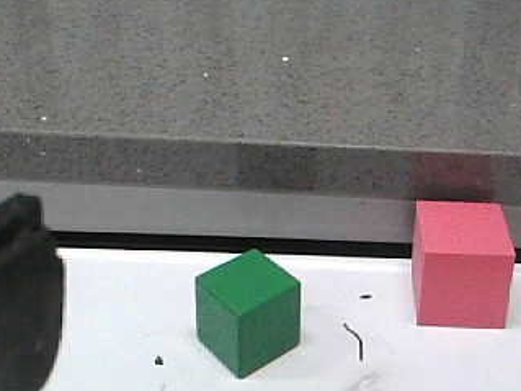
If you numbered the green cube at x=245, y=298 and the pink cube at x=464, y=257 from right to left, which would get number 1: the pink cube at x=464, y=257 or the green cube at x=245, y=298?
the pink cube

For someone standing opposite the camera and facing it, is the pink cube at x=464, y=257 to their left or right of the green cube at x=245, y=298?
left

